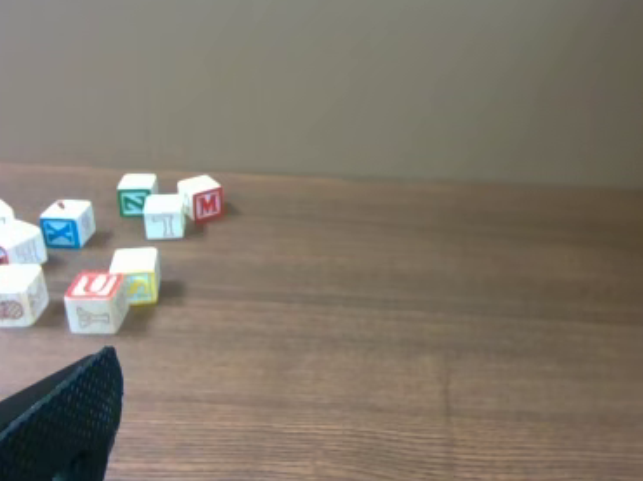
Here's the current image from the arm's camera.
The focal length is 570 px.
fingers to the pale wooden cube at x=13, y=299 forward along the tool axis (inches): 9.0
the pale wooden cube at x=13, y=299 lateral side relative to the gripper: left
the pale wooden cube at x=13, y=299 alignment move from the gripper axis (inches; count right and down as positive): [-9.9, 6.1]
